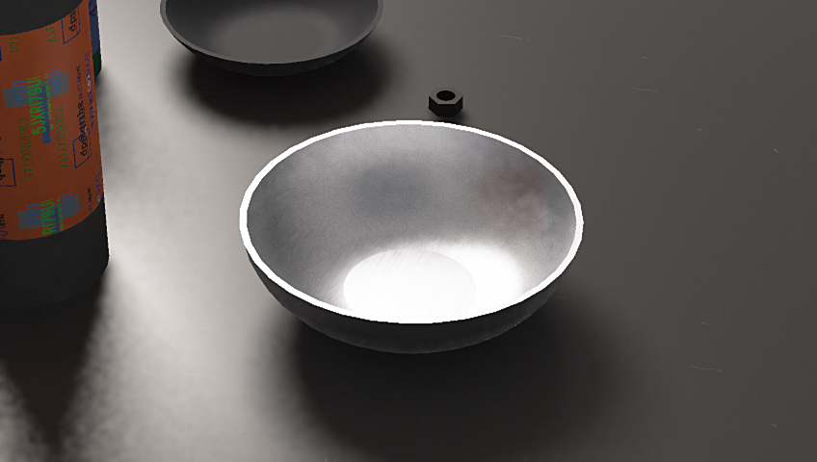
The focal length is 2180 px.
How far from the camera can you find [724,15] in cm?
125.5

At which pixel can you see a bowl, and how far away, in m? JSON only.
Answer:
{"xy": [410, 234], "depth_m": 1.072}

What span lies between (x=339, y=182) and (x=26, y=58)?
187mm

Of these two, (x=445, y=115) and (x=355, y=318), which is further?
(x=445, y=115)

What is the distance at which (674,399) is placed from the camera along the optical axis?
38.68 inches

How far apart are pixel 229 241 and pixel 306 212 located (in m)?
0.043

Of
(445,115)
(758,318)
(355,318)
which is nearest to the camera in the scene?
(355,318)

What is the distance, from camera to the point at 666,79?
3.934 ft

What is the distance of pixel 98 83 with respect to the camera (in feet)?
3.898

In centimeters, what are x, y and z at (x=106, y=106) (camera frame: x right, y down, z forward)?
(-16.2, -6.7, 117.0)

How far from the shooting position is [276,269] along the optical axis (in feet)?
3.358

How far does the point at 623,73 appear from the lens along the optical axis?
1.203 m

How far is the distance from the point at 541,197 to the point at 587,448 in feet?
0.482

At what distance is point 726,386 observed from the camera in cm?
99.0

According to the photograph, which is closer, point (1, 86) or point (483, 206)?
point (1, 86)

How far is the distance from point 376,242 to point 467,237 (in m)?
0.045

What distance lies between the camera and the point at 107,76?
1194 mm

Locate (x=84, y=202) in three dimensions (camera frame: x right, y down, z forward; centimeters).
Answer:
(-15.1, -1.3, 101.5)
